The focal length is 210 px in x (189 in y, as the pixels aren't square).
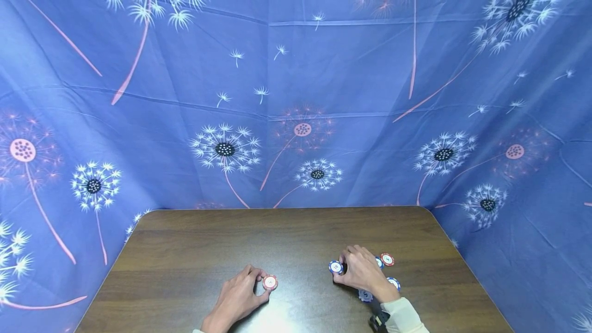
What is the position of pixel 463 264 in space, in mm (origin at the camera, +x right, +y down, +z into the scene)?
(517, 325, 641)

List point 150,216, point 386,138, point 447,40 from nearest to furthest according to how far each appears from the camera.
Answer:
point 447,40
point 386,138
point 150,216

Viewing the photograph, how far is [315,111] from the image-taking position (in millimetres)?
494

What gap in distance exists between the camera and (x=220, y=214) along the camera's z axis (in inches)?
29.04

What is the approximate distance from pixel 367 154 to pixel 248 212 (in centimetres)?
44.6

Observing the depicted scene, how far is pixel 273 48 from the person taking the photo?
0.394 meters

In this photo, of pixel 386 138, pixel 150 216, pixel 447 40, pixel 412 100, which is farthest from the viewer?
pixel 150 216

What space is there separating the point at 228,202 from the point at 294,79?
0.494 m

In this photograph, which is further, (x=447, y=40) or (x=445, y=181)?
(x=445, y=181)

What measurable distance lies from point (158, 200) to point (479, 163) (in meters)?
1.027

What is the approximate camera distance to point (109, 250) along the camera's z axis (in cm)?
58.8

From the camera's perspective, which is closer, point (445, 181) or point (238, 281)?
point (238, 281)

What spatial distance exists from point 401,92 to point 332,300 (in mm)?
576

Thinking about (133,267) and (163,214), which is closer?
(133,267)

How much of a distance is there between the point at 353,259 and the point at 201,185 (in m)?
0.494

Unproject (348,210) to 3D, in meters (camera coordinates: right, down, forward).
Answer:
(0.212, 0.178, 0.783)

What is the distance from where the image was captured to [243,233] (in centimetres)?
68.8

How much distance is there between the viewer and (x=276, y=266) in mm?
603

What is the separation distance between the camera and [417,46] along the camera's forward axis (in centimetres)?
40.1

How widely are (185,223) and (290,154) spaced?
1.435 feet

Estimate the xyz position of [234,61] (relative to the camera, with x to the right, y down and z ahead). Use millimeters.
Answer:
(-108, -223, 409)

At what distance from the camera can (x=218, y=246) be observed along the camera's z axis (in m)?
0.646

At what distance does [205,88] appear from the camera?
0.443m
